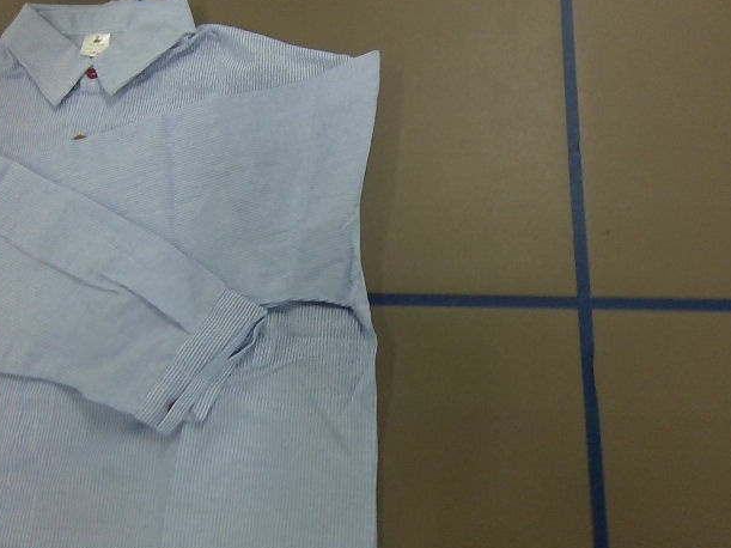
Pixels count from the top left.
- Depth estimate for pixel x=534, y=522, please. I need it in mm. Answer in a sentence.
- The distance between the lens and pixel x=534, y=522 is 372 millimeters.
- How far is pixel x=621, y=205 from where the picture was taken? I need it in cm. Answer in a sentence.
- Seen from the camera, pixel x=621, y=205 lies at a depth of 42.8 centimeters.
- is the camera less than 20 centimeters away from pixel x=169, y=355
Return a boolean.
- false
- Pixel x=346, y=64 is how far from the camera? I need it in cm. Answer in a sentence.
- In this image, the depth of pixel x=346, y=64 is roughly 48.0 centimeters.
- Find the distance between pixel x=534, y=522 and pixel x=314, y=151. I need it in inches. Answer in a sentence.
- The straight-line distance between pixel x=534, y=522 and pixel x=314, y=151 is 12.9 inches.
